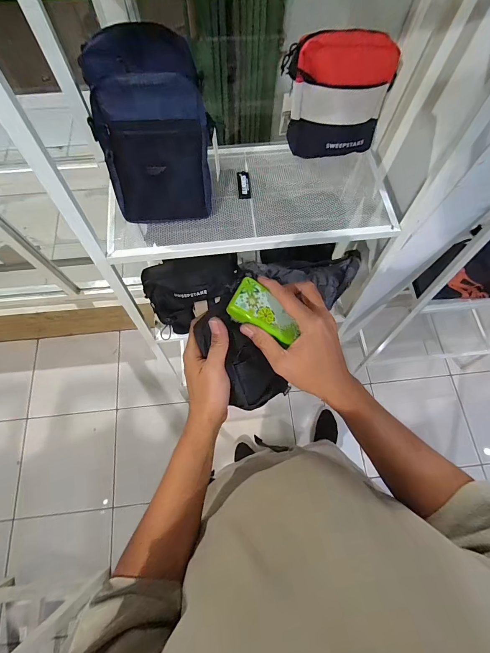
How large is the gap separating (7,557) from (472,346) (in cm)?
213.2

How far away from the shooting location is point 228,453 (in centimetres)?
132.6

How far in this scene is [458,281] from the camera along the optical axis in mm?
926

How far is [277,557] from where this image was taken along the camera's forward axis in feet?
0.844

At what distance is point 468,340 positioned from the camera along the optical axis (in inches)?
55.46

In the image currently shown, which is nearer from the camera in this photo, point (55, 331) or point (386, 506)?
point (386, 506)

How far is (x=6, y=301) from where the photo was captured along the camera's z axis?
1293 millimetres

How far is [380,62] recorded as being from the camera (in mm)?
502

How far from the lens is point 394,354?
1452 mm

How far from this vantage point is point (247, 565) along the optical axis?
248 millimetres

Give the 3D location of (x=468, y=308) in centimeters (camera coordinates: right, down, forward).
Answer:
(99.9, -7.9, 137.3)

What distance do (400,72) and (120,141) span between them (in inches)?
19.48

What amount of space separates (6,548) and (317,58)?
5.964ft

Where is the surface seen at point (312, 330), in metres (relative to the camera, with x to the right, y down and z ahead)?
(0.075, 0.005, 0.340)

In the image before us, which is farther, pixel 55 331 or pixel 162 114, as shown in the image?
pixel 55 331

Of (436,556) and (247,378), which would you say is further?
(247,378)

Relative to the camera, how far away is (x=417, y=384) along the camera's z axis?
1449mm

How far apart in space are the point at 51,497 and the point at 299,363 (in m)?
1.437

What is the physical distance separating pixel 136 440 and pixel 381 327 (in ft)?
3.759

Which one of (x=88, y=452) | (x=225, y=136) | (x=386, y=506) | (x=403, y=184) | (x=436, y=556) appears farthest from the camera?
(x=88, y=452)

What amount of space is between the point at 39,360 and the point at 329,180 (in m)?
1.473

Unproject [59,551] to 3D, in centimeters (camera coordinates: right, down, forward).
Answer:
(-75.0, 90.9, 124.3)

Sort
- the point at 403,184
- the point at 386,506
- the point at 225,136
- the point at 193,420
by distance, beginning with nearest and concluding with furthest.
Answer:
the point at 386,506, the point at 193,420, the point at 403,184, the point at 225,136
